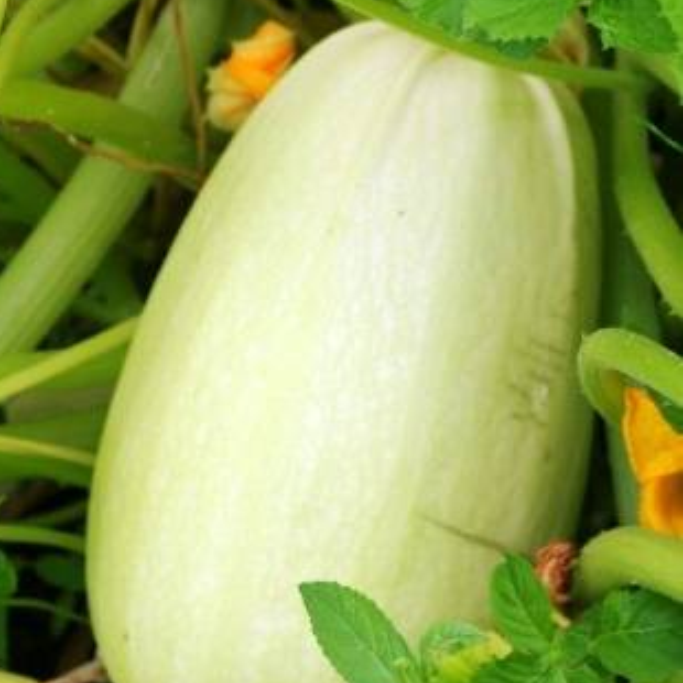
1. Range to the pale green zucchini near (347, 382)?
1.18 metres.
2. Depth to the thick green stalk near (618, 287), please.
1.24 metres.
3. distance from camera to the spot at pixel (228, 644)?
1.19 metres.
4. Using depth, how far is the thick green stalk near (618, 287) from the pale green zucchini near (347, 382)?
0.12 metres.
5. Estimate the camera's range to the spot at pixel (547, 432).
1.20 metres.
6. Is the separation between the spot at pixel (272, 219) and the camera under 0.54 metres? (yes/no)
No.
7. Quick one: depth of the spot at pixel (567, 280)?
1.20 metres.
